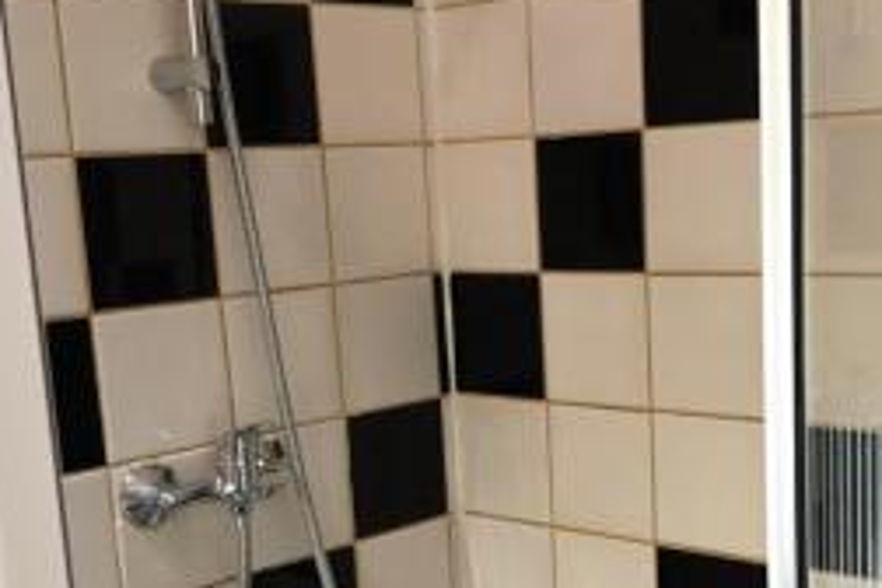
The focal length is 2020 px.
Using depth, how far is the shower hose at pixel (285, 421) from the shower control lever at pixel (225, 488) (metres)?

I'd say 0.10m.

Checking: how far is the shower hose at pixel (285, 421) from my camera right now (metres)?

It's roughly 2.07m from the lens.

